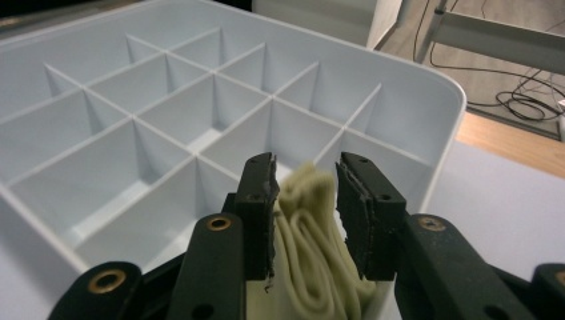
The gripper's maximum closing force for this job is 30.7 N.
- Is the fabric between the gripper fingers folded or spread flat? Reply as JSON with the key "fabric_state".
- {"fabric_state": "folded"}
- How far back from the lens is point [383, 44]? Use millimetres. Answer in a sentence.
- From the look of it, point [383, 44] is 2067 mm from the camera.
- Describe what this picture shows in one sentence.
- A black two-fingered gripper is positioned around a pale yellow-green folded cloth at the edge of a white tray divided into compartments.
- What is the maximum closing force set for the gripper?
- The maximum closing force is 30.7 N.
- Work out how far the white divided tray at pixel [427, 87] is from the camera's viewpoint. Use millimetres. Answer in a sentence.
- From the lens, the white divided tray at pixel [427, 87] is about 226 mm away.
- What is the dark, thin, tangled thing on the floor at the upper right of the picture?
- It is a black cable lying in loose coils.
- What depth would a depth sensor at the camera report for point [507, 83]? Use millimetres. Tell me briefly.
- Looking through the camera, point [507, 83] is about 1925 mm away.
